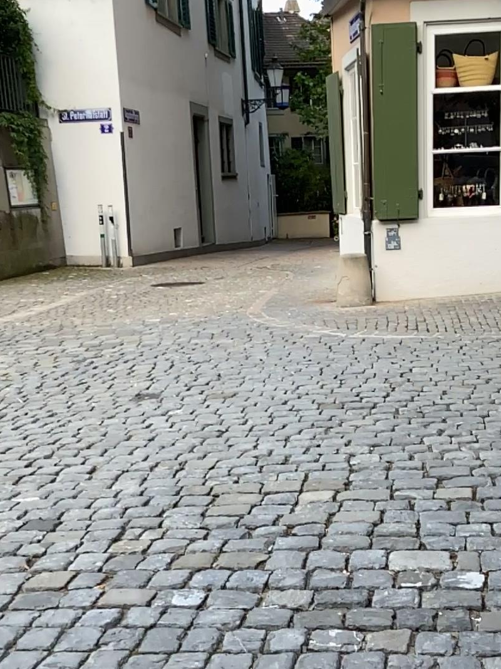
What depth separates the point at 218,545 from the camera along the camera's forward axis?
11.6 ft

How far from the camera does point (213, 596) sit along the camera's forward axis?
3121mm

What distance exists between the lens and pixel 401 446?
4.53 metres

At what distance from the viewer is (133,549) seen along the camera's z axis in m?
3.57

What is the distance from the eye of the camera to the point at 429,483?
3995 mm

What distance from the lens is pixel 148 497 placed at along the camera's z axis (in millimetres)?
4117

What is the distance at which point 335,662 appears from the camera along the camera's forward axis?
2635 millimetres
